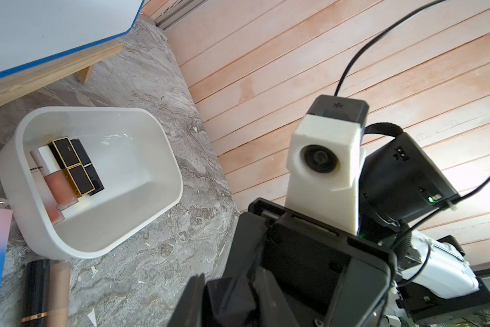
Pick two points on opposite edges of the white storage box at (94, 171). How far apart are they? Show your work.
Physical size ≈ 23.4 cm
Edges: (10, 206), (168, 142)
Size in the image = √((168 - 10)² + (206 - 142)²) = 170 px
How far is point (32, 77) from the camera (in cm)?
23.0
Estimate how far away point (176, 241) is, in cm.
46.3
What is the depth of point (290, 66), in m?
0.712
